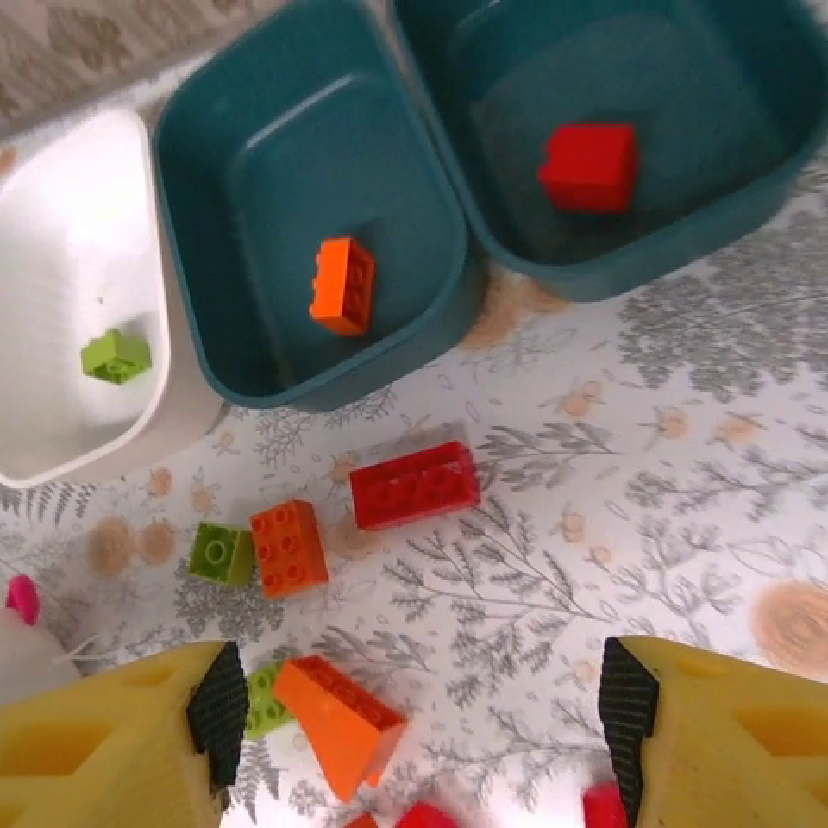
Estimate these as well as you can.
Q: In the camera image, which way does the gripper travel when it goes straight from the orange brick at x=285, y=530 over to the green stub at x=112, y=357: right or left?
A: Left
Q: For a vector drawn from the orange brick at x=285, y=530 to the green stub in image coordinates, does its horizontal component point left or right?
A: Left
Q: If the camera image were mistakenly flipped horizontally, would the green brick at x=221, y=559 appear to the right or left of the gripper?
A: Right
